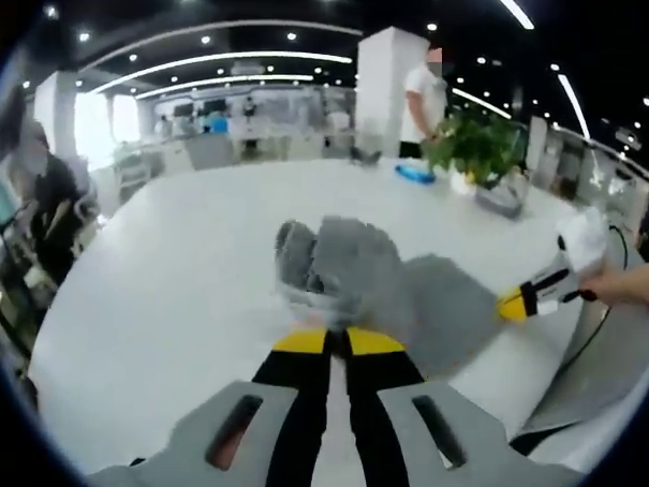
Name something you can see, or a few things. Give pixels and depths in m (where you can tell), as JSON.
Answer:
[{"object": "grey towel", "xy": [393, 283]}, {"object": "potted plant", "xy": [476, 144], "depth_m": 0.591}, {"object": "standing person", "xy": [423, 96], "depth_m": 1.372}, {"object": "white table", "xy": [174, 272], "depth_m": 0.329}]

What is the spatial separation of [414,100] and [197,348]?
6.092 feet

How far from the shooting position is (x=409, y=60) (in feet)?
8.312

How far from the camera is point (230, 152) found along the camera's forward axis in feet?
5.205

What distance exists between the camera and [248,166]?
3.169ft

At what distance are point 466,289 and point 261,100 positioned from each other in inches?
237.06

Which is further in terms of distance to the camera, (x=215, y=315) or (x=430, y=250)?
(x=430, y=250)

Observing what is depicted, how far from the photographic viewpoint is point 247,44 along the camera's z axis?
10.624 ft

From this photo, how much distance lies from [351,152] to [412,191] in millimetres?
435

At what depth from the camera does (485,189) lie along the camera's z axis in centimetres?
63.1

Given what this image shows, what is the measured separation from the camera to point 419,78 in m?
1.324

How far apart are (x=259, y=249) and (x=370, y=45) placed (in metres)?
4.332

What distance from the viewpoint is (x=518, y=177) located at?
593 millimetres

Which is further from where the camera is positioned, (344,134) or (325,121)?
(325,121)

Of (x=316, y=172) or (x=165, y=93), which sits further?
(x=165, y=93)

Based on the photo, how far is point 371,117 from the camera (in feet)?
10.797

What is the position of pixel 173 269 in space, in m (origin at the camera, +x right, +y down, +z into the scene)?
(-0.265, 0.049, 0.335)

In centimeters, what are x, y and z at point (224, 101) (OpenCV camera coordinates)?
(-249.1, -343.1, 442.5)
